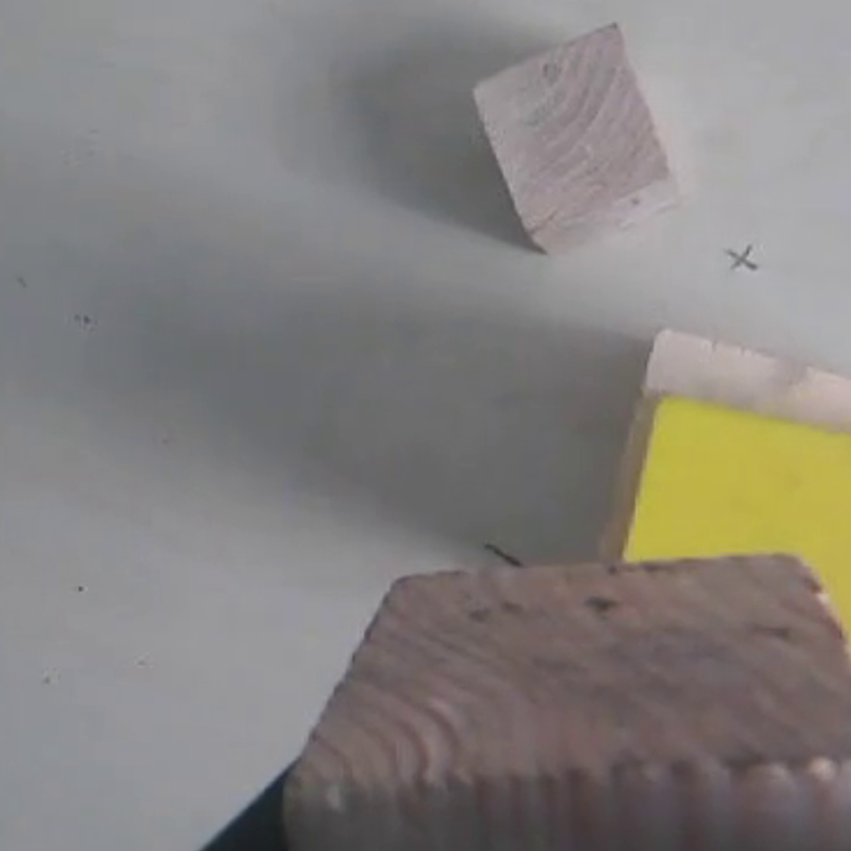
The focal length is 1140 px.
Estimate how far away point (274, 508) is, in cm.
33.7
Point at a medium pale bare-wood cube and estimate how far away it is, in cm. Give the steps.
Location: (569, 126)
Endpoints: (503, 169), (650, 114)
Size in the image = √((650 - 503)² + (169 - 114)²) = 157 px
Physical size ≈ 3.8 cm
Distance = focal length · physical size / size in the image = 1140 · 3.8 / 157 = 27.6 cm
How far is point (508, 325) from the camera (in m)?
0.323
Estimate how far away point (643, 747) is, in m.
0.090
